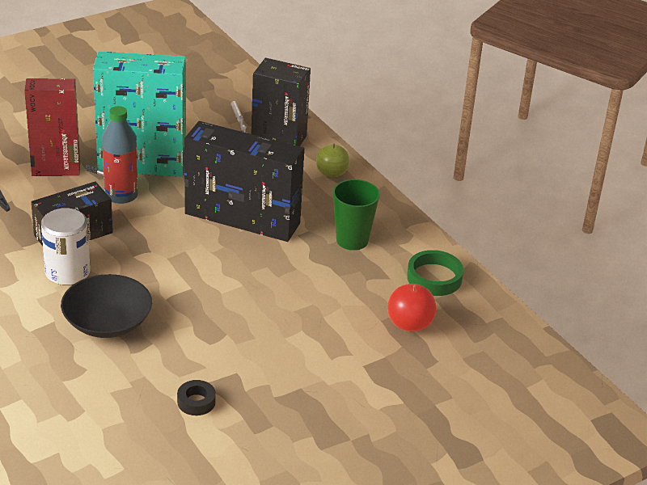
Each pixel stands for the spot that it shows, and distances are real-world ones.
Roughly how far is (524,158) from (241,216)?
1.613m

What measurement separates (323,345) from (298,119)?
0.553 meters

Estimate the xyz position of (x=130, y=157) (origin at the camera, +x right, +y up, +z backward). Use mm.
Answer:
(-336, 149, -2501)

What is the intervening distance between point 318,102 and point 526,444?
2.111 meters

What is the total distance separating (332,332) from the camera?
2311mm

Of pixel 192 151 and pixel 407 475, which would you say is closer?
pixel 407 475

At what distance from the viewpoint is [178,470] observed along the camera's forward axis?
6.746 feet

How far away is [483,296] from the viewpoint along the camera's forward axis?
94.66 inches

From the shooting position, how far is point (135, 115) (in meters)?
2.546

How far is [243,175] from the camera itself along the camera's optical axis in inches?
96.04

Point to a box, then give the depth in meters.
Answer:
[281, 101], 2.650 meters

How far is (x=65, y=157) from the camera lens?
2582 mm

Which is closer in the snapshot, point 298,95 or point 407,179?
point 298,95

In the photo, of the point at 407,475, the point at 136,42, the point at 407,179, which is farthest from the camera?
the point at 407,179

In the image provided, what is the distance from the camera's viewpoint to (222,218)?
8.241ft

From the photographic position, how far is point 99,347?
2252 millimetres

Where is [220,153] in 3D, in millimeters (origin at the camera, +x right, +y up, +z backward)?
(-175, 150, -2430)

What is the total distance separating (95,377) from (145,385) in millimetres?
81
